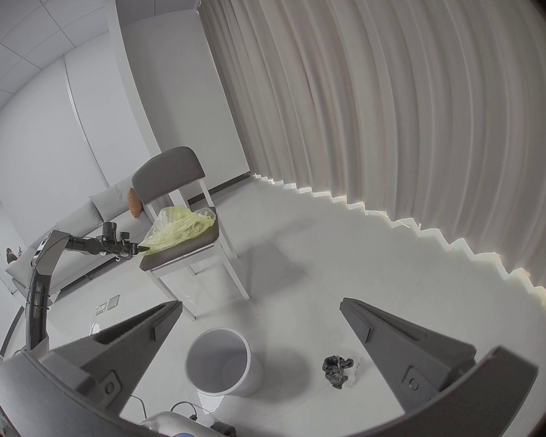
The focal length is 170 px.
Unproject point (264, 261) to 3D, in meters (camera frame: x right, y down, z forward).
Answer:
(-0.053, 0.273, 1.086)

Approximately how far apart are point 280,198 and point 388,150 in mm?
1153

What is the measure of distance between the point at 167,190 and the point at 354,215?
1267 mm

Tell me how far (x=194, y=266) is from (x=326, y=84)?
1626mm

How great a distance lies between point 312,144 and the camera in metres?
1.390

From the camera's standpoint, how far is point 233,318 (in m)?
0.780

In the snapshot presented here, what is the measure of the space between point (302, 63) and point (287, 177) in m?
1.152

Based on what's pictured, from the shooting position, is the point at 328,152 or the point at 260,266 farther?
the point at 328,152

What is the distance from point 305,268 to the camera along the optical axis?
0.951 meters

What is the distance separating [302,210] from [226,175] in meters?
1.563

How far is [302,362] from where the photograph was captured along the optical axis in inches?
21.60

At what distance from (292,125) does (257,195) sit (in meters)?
0.922

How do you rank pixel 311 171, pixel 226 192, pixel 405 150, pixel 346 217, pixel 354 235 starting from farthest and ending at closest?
pixel 226 192, pixel 311 171, pixel 346 217, pixel 354 235, pixel 405 150

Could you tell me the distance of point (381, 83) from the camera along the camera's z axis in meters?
0.680

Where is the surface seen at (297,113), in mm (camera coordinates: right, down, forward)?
(214, -866, 1299)

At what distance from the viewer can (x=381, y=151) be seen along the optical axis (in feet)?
3.012

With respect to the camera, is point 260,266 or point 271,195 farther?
point 271,195

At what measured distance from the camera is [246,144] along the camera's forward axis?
7.845ft

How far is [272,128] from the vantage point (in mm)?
1662

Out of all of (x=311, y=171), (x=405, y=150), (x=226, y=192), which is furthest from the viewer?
(x=226, y=192)

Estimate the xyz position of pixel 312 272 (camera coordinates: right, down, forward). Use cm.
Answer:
(21.7, 29.4, 92.1)

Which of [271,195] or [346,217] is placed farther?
[271,195]

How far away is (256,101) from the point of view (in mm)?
1641
